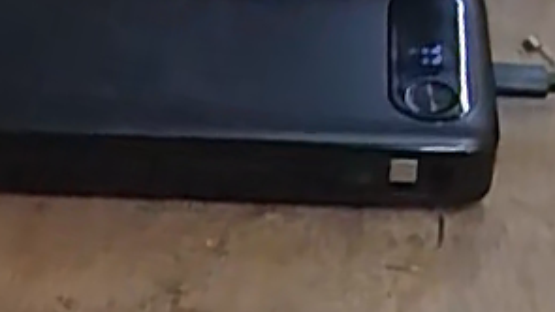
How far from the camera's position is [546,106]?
297 millimetres

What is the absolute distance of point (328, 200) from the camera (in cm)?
28.0

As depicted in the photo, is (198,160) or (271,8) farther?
(271,8)

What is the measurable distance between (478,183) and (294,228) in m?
0.048

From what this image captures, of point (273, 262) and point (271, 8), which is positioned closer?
point (273, 262)

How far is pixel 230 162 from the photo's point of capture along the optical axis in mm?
271

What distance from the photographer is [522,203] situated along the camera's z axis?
283 mm

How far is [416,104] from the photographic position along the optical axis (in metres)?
0.272

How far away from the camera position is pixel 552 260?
10.51 inches

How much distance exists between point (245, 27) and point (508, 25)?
86 mm

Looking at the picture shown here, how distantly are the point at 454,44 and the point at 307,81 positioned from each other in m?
0.041

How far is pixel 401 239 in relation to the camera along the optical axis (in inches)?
10.79

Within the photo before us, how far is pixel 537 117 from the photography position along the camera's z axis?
0.298m

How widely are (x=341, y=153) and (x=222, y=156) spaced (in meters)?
0.029

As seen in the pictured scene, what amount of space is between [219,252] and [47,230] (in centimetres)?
4.5

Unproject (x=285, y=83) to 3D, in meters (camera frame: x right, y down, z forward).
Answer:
(0.002, -0.019, 0.277)

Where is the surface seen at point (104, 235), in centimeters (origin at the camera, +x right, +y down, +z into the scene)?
(-4.4, 2.0, 27.6)

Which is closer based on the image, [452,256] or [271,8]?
[452,256]

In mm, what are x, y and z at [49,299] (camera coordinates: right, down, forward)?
(-54, 34, 260)

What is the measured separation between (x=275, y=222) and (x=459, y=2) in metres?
0.083

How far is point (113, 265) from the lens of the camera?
26.8cm
